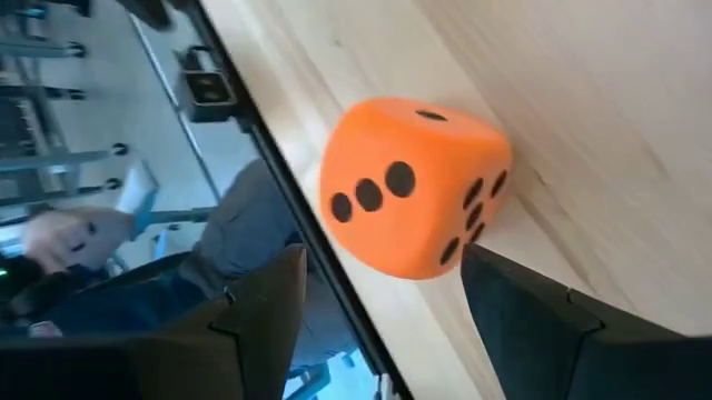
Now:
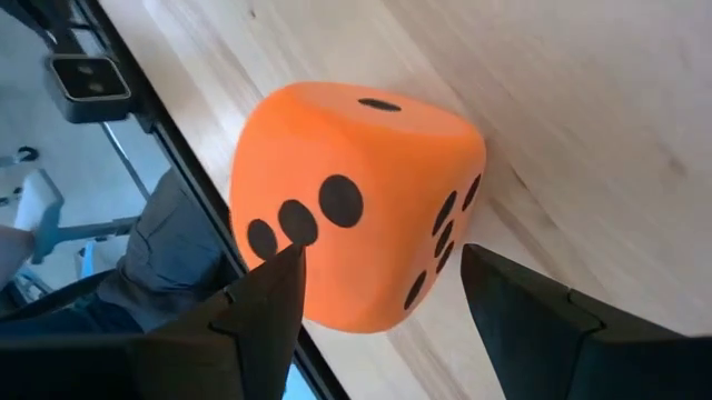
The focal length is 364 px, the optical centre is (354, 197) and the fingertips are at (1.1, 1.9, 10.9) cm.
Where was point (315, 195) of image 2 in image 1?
[382, 175]
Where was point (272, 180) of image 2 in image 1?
[352, 165]
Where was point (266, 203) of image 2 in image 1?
[347, 181]
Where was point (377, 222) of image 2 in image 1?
[424, 195]
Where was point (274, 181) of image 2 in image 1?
[353, 165]
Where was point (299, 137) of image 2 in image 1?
[375, 134]
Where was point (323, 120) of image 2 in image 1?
[392, 123]
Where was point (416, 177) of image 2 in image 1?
[452, 164]
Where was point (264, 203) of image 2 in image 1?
[345, 181]
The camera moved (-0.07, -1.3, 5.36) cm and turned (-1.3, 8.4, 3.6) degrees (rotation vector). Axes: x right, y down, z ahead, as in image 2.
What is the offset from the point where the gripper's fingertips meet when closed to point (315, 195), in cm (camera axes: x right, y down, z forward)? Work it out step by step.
Match in image 1: (382, 175)
Lens distortion: small
With the camera's turn undone = (382, 175) rotated by (1.3, -8.4, -3.6) degrees = (327, 167)
Parallax in y = 167 - 195 = -28 px
Pixels from centre = 167 - 197 = -30 px
Depth = (focal length * move down - pixels from centre * move ahead) / parallax = (364 * (-1.3) - (-30) * 5.36) / (-28) = (-473.2 - (-160.8)) / (-28) = -312.4 / (-28) = 11.2 cm
Right of the camera = (x - centre x) * depth / focal length = (315 - 354) * 11.2 / 364 = -1.2 cm
Down from the camera = (y - centre y) * depth / focal length = (195 - 197) * 11.2 / 364 = -0.1 cm
Offset = (right, down, depth) - fingertips = (-1.2, -0.1, 11.2) - (1.1, 1.9, 10.9) = (-2.3, -2.0, 0.3) cm
Between the fingers? maybe
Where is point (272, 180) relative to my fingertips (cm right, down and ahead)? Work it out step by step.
Match in image 1: (352, 165)
Lens distortion: small
With the camera's turn undone = (352, 165) rotated by (1.3, -8.4, -3.6) degrees = (296, 158)
Parallax in x = 296 - 272 = 24 px
Pixels from centre = 296 - 354 = -58 px
Depth = (focal length * move right - pixels from centre * move ahead) / parallax = (364 * (-0.07) - (-58) * 5.36) / 24 = (-25.48 - (-310.88)) / 24 = 285.4 / 24 = 11.9 cm
Right of the camera = (x - centre x) * depth / focal length = (272 - 354) * 11.9 / 364 = -2.7 cm
Down from the camera = (y - centre y) * depth / focal length = (180 - 197) * 11.9 / 364 = -0.6 cm
Offset = (right, down, depth) - fingertips = (-2.7, -0.6, 11.9) - (1.1, 1.9, 10.9) = (-3.8, -2.5, 1.0) cm
Between the fingers? no
